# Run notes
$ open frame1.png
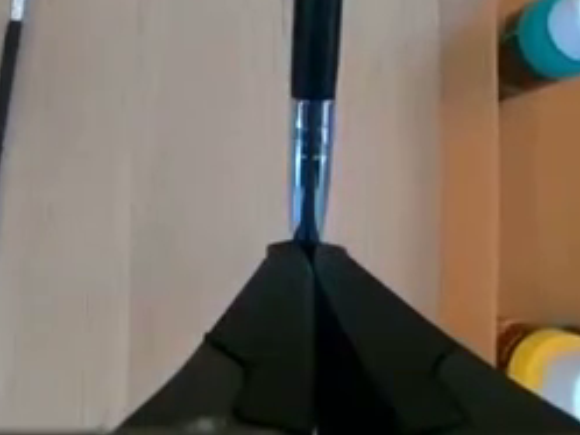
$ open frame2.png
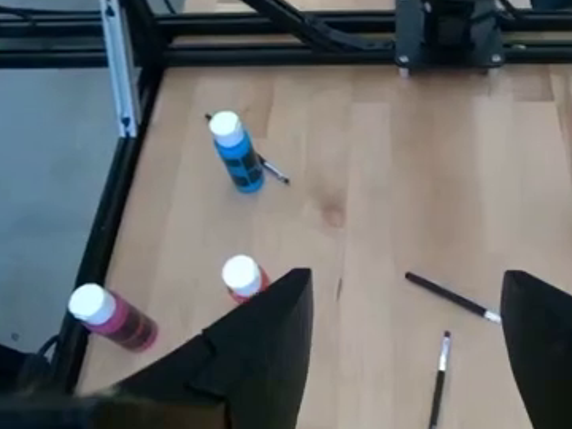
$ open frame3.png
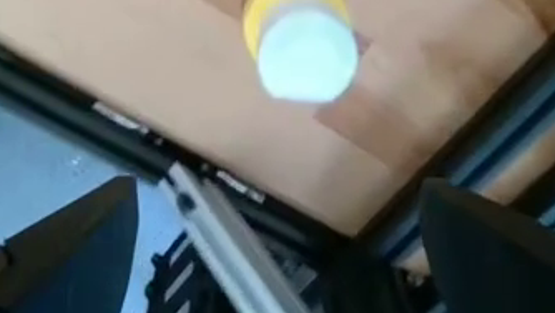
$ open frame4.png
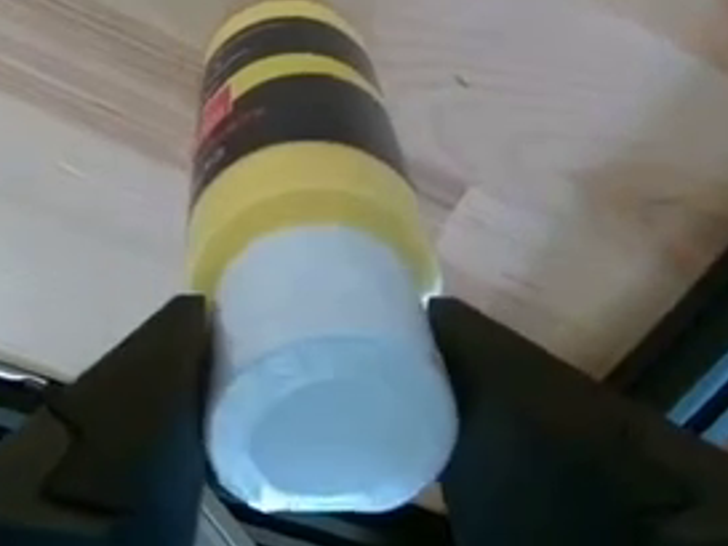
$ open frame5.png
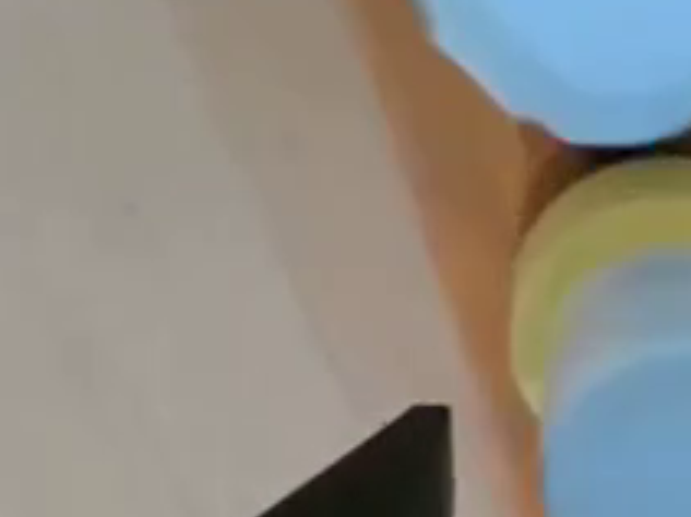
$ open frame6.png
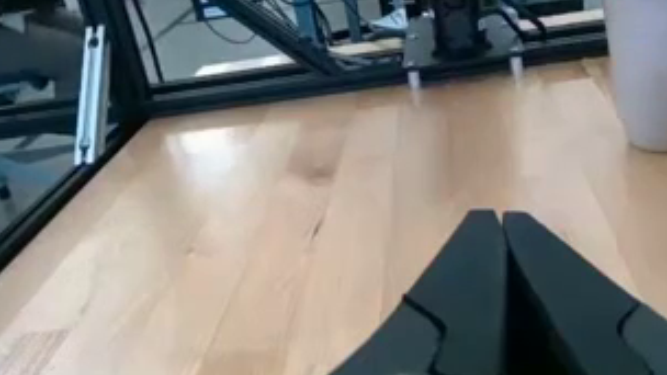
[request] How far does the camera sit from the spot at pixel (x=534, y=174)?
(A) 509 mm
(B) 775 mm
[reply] A
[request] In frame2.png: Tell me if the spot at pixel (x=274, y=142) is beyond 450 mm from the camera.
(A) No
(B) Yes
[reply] B
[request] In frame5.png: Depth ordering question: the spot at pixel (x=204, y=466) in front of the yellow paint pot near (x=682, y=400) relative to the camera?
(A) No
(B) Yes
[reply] A
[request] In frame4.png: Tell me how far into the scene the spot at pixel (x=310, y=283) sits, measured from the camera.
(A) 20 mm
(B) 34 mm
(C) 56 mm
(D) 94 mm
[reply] D
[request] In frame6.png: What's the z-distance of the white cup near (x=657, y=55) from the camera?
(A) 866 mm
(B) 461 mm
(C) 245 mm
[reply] B
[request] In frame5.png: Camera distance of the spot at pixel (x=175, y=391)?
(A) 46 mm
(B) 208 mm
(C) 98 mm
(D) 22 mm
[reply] B
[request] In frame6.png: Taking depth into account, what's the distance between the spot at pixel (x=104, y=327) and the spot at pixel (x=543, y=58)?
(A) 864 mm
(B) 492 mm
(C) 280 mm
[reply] B
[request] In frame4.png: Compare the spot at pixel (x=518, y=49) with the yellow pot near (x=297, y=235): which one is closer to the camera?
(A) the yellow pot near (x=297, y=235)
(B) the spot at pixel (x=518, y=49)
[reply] A
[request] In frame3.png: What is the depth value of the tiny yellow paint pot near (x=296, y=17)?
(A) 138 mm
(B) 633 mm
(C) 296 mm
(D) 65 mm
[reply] A
